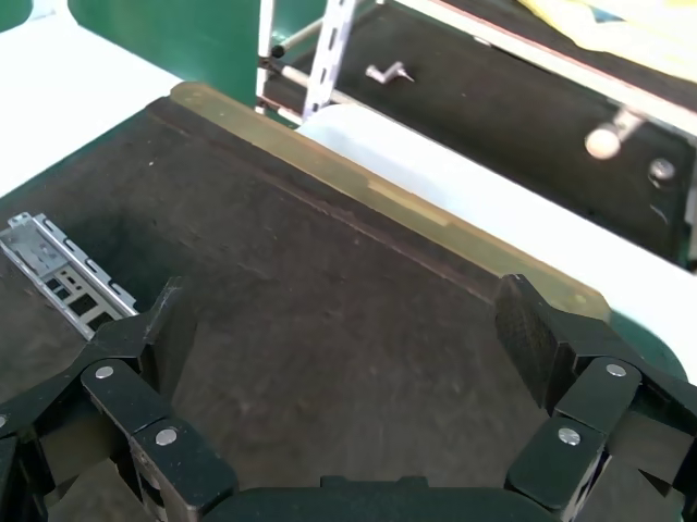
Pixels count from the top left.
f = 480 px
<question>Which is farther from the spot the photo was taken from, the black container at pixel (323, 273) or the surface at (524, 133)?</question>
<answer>surface at (524, 133)</answer>
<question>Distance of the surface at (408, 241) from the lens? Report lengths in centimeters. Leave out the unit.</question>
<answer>39.2</answer>
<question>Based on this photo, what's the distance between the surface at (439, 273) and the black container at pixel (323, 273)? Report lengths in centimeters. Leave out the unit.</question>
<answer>9.3</answer>
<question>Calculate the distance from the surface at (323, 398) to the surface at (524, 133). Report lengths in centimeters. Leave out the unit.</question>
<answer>112.2</answer>
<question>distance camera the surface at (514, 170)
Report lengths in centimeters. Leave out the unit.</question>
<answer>113.6</answer>
